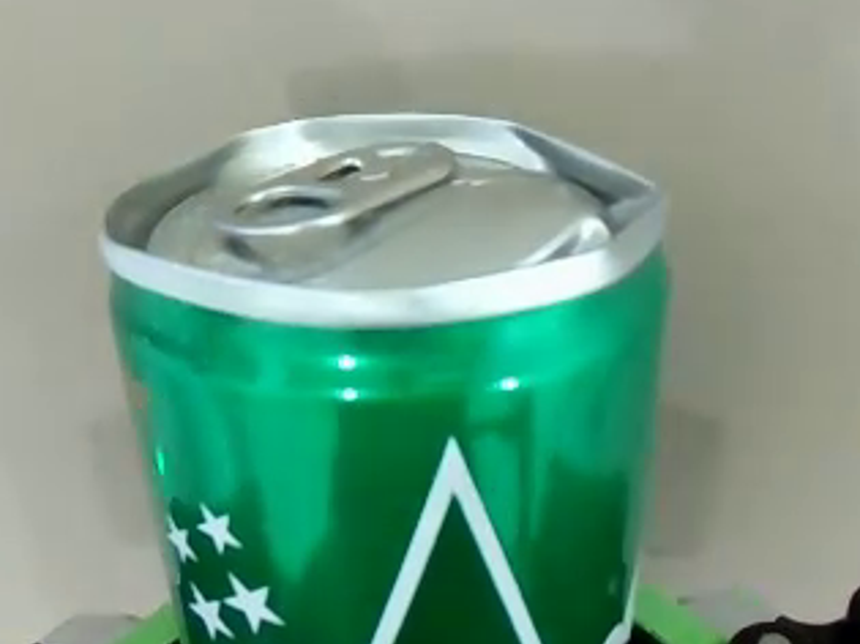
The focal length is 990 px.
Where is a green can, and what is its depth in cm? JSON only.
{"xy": [394, 547], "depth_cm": 7.8}
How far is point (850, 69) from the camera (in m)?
0.109
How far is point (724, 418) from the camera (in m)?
0.132
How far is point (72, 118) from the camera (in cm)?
14.7
